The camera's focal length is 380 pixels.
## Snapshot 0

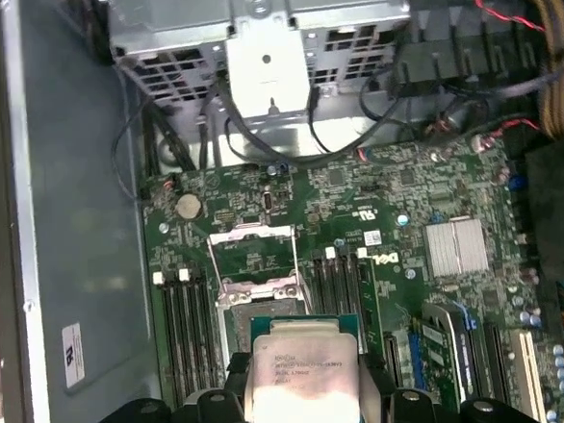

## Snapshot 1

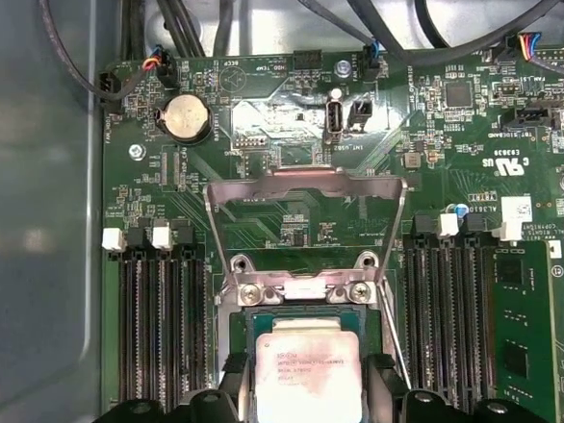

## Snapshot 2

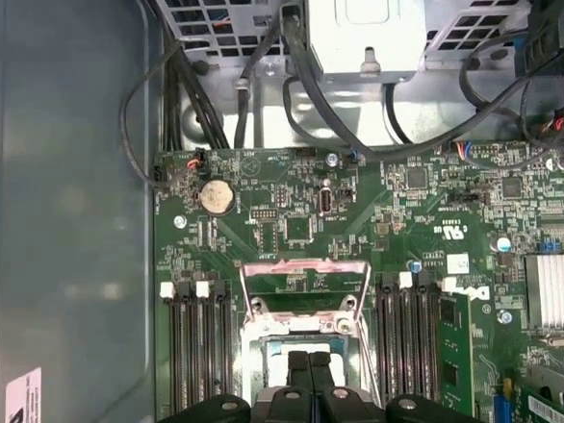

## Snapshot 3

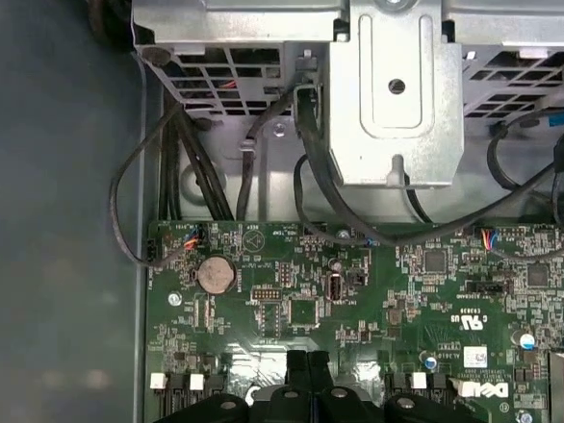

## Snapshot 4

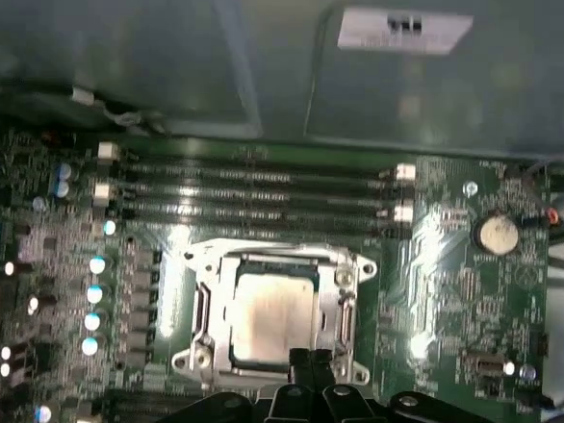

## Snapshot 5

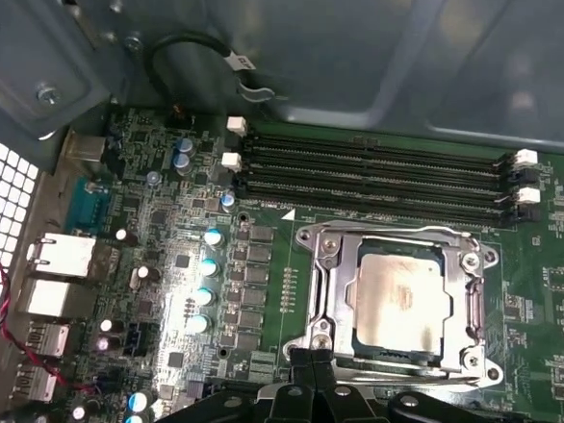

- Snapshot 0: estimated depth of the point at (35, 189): 19 cm
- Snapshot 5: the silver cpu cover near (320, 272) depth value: 18 cm
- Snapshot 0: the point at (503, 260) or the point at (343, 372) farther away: the point at (503, 260)
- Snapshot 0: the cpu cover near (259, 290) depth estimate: 30 cm
